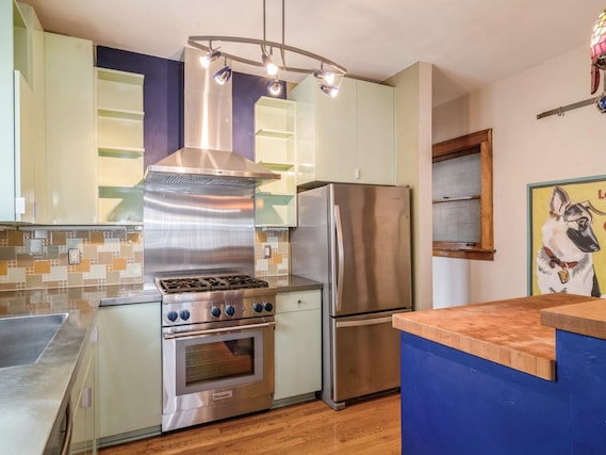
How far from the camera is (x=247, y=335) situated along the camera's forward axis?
8.32 feet

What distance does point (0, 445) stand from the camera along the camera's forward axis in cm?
71

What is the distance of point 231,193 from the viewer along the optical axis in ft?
10.4

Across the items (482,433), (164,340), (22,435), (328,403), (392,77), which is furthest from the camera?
(392,77)

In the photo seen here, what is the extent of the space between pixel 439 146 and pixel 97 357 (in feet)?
11.9

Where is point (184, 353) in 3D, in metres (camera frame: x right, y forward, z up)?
(-0.76, 2.37, -0.81)

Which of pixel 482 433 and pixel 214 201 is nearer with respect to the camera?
pixel 482 433

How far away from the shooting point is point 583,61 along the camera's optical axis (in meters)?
2.72

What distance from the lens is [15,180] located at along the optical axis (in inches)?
72.5

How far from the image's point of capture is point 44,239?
2.57 metres

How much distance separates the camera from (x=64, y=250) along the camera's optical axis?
8.63 ft

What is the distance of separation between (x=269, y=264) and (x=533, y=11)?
2595mm

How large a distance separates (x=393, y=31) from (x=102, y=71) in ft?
6.69

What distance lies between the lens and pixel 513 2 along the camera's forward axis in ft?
7.20

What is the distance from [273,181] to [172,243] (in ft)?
3.22

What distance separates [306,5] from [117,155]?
171 cm

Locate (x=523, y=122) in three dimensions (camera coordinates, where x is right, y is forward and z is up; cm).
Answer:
(187, 315, 90)

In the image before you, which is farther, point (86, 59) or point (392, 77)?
point (392, 77)

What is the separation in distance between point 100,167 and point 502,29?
3004 mm

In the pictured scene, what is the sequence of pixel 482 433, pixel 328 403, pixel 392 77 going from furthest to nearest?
pixel 392 77, pixel 328 403, pixel 482 433

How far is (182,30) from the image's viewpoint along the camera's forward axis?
2478 millimetres

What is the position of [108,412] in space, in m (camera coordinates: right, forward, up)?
(-1.18, 2.23, -1.13)

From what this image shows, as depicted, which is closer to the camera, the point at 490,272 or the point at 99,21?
the point at 99,21
